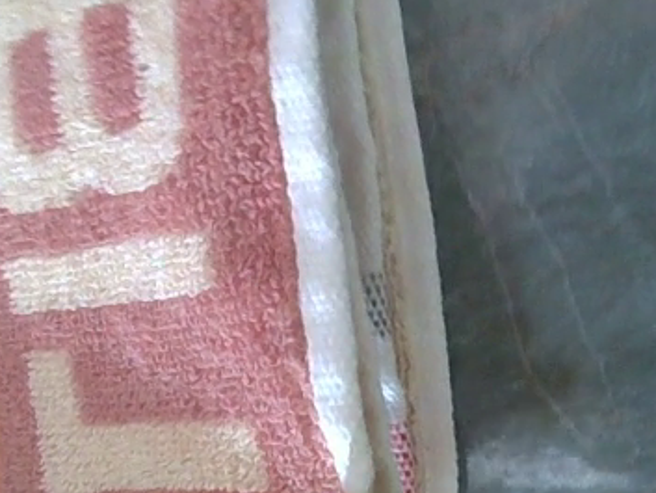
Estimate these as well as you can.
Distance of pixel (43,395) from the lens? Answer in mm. ~118 mm
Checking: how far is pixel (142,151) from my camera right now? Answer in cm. ~10.7 cm
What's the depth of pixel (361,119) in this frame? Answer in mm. ~102 mm
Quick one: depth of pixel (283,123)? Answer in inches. ~3.7 in
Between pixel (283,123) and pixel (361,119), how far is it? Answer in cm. ~1.3 cm
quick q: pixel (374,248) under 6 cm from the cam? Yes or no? No
